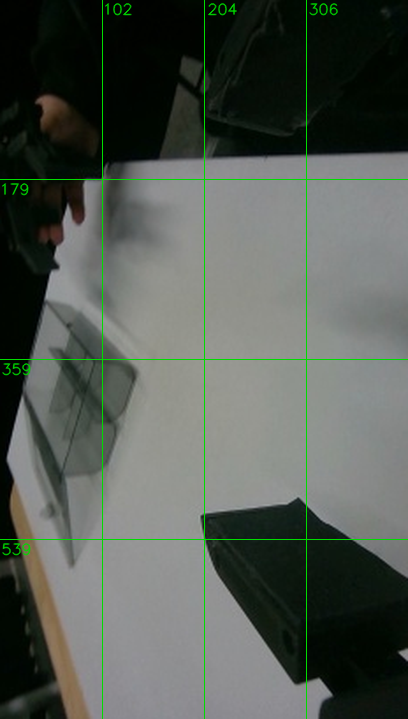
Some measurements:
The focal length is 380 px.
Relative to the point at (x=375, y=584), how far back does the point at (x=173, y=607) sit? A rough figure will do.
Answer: Depth difference is 21 centimetres.
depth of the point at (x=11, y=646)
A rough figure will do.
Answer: 188 centimetres from the camera.
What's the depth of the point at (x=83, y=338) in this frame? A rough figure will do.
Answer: 38 centimetres or so.
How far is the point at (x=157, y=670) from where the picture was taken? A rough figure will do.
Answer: Estimated at 28 centimetres.
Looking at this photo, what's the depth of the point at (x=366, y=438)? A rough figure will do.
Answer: It's 18 centimetres away.
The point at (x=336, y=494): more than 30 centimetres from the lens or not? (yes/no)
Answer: no
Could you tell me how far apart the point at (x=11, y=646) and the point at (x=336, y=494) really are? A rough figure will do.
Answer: approx 240 centimetres
